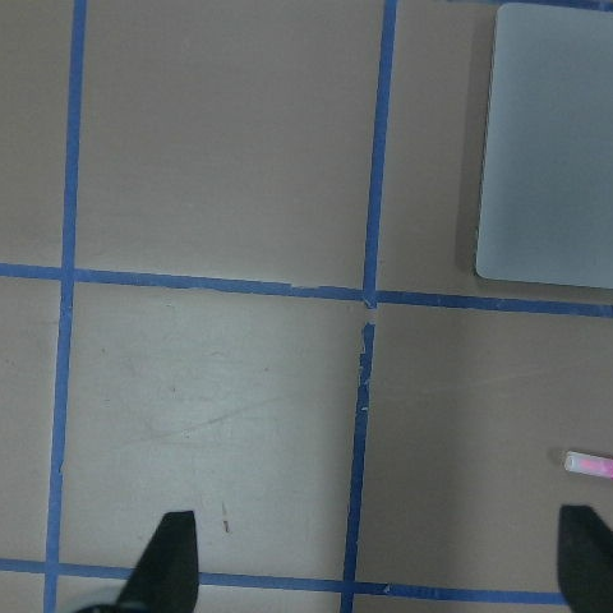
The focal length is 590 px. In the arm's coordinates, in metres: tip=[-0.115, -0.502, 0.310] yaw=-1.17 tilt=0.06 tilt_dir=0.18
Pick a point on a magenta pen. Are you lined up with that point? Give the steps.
Magenta pen: at (577, 462)
Where the gripper would land: (338, 363)
Error right in the picture ≈ 0.191 m
Error up in the picture ≈ -0.081 m
Picture right, in the arm's axes = (cos(yaw), sin(yaw)) = (cos(-1.17), sin(-1.17)) = (0.390, -0.921)
Picture up, in the arm's axes = (-sin(yaw), cos(yaw)) = (0.921, 0.390)
Move = error right × picture right + error up × picture up = 0.191 × (0.390, -0.921) + (-0.081) × (0.921, 0.390) = (0.000, -0.208) m
Goal = tip + move = (-0.115, -0.502) + (0.000, -0.208) = (-0.115, -0.710) m
Length of the move = √(0.000² + (-0.208)²) = 0.208 m
Lined up (within 0.02 m)? 0.208 ≥ 0.02, so no
